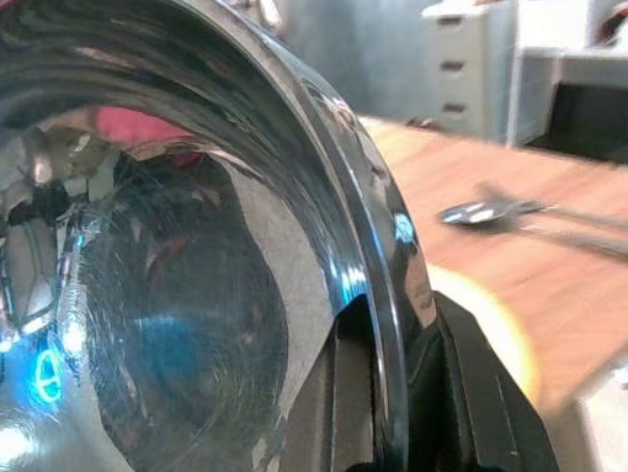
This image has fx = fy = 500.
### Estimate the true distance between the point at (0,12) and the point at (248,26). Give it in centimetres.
approx. 5.9cm

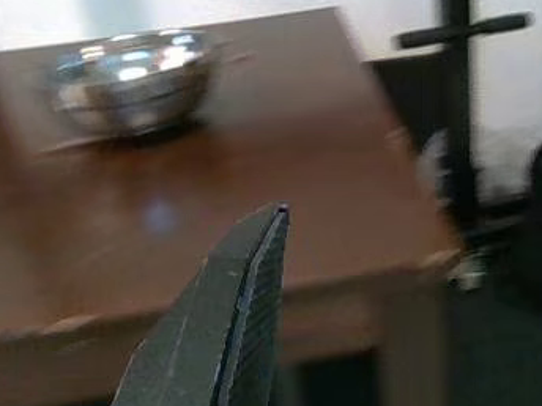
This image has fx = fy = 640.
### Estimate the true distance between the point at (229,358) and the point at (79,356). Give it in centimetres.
approx. 29.7cm

